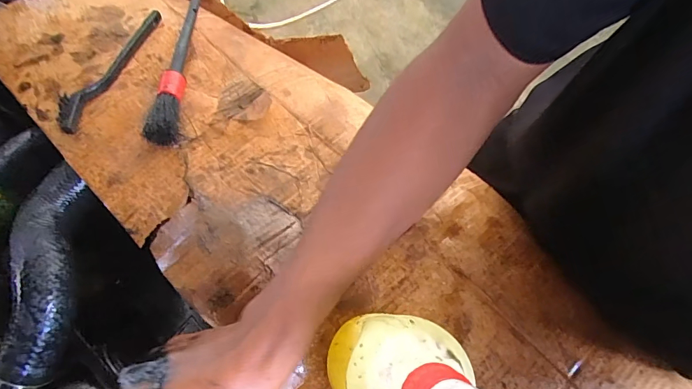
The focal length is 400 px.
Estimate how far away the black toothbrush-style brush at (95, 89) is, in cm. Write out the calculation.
Edges: (154, 11), (61, 130)
Real size parallel to the image plane ~ 15.3 cm
Size in the image = sqrt((154 - 61)**2 + (130 - 11)**2) = 151 px
Depth = focal length * real size / size in the image = 400 * 15.3 / 151 = 40.5 cm
